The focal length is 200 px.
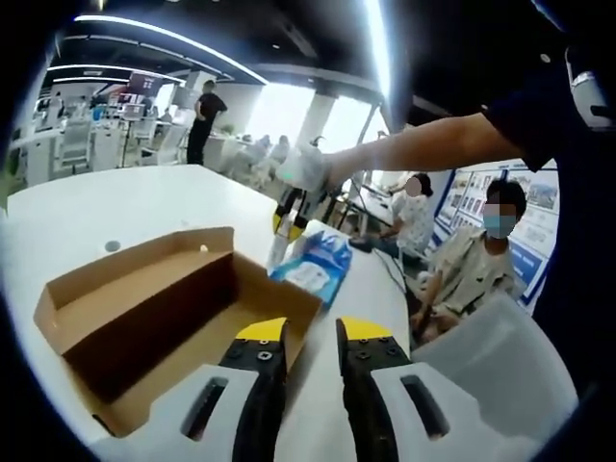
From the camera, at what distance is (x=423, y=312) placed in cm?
90.4

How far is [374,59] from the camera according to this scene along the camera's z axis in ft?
7.99

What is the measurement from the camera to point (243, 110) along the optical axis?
4566 mm

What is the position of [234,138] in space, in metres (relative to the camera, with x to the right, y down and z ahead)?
(-1.806, -2.011, 3.936)

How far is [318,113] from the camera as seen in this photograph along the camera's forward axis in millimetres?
4388

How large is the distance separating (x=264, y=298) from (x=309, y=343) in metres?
0.10

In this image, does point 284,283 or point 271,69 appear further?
point 271,69

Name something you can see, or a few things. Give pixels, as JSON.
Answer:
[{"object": "white table", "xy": [115, 207]}, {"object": "brown cardboard shoe box", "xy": [145, 318]}]

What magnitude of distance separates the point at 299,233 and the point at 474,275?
88.5cm

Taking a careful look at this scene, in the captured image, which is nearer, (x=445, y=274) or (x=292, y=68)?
(x=445, y=274)

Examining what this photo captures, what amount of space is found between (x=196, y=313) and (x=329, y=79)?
4.80 meters

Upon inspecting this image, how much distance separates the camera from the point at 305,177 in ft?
1.05

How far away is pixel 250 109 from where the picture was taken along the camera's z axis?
4547 millimetres

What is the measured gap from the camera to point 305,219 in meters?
0.40

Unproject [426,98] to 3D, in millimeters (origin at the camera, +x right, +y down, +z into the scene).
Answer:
(2050, -2397, 2758)

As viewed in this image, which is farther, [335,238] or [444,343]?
[335,238]

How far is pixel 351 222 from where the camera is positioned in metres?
2.64

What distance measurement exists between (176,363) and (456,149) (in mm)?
499
